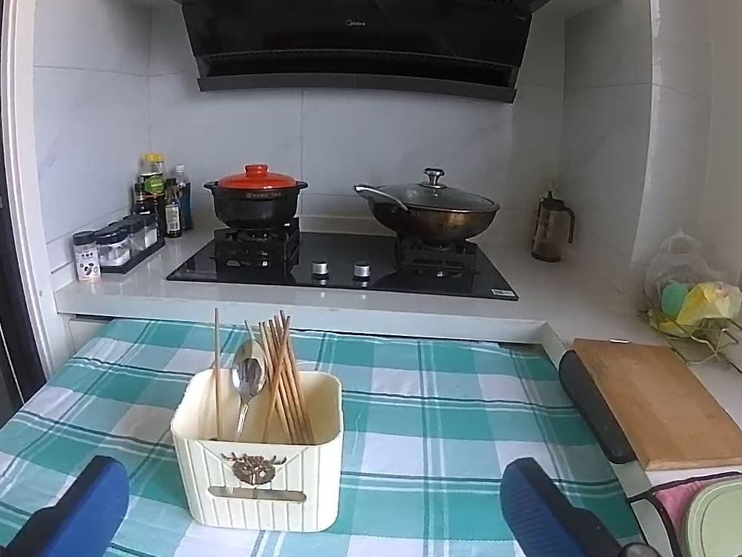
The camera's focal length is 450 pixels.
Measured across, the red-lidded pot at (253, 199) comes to 20 cm.
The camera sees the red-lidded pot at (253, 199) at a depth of 99 cm.
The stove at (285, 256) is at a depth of 104 cm.
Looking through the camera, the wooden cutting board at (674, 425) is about 44 cm away.
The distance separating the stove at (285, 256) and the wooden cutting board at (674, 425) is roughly 86 cm.
